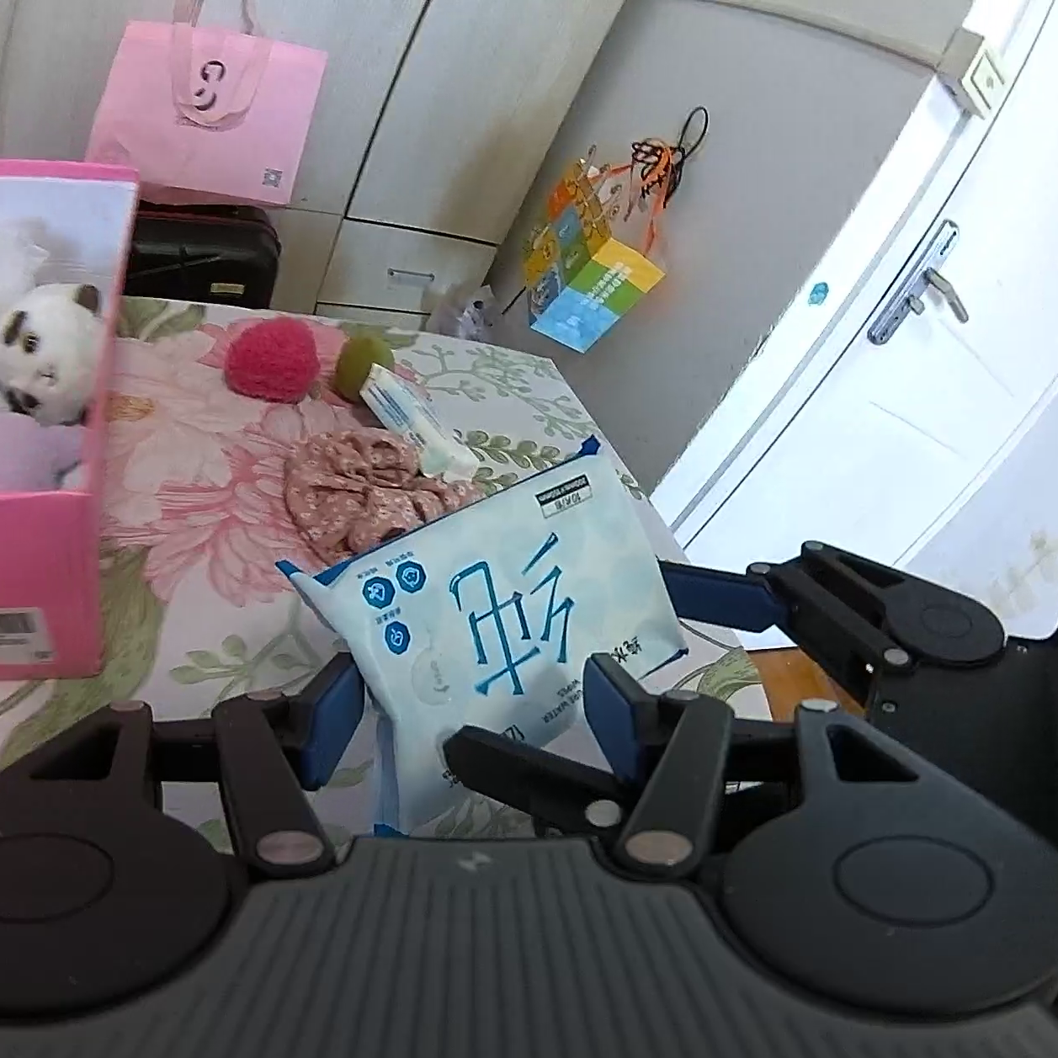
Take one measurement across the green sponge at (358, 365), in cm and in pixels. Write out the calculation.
Actual size ~ 4.6 cm
Edges: (336, 390), (383, 339)
Apparent size = sqrt((383 - 336)**2 + (390 - 339)**2) = 69 px
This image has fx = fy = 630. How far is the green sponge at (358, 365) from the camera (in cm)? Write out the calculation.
Distance from the camera = focal length * actual size / apparent size = 630 * 4.6 / 69 = 42.0 cm
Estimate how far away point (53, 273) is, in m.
0.33
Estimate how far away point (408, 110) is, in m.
0.91
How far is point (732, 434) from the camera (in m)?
0.81
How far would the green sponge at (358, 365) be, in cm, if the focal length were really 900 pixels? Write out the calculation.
Distance from the camera = focal length * actual size / apparent size = 900 * 4.6 / 69 = 60.0 cm
